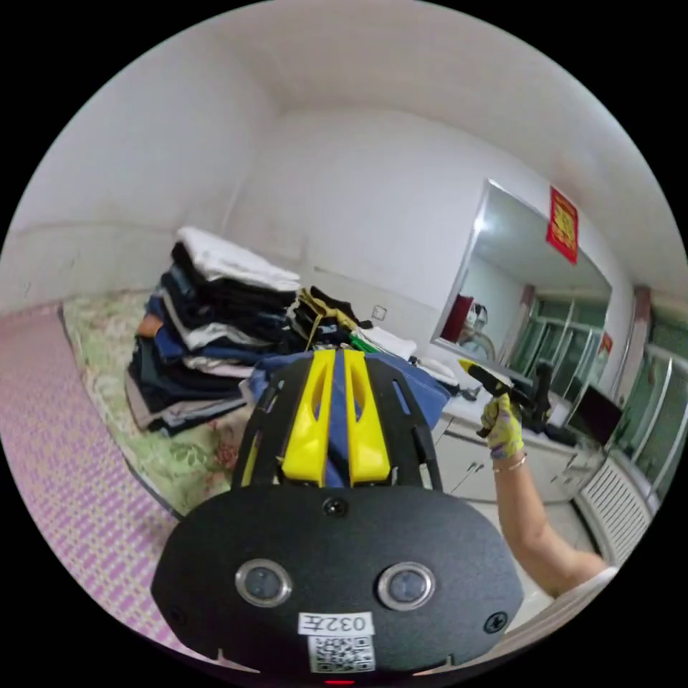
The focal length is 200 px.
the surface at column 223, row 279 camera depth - 0.489 m
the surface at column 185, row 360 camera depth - 0.450 m
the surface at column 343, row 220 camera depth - 1.408 m
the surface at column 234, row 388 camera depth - 0.597 m
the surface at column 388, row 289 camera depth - 1.526 m
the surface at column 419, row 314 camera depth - 1.552 m
